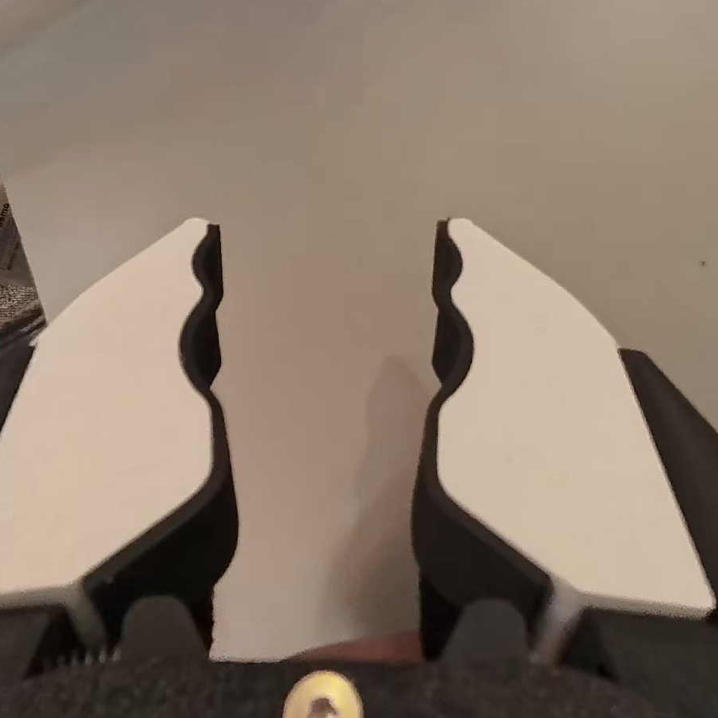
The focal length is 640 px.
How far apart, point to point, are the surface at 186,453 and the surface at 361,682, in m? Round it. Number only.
0.03
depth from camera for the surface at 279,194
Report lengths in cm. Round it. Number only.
24
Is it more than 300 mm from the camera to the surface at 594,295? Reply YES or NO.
NO
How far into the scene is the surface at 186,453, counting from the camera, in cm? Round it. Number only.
8
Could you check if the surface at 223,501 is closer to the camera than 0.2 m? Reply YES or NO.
YES
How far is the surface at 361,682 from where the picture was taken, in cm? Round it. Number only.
6
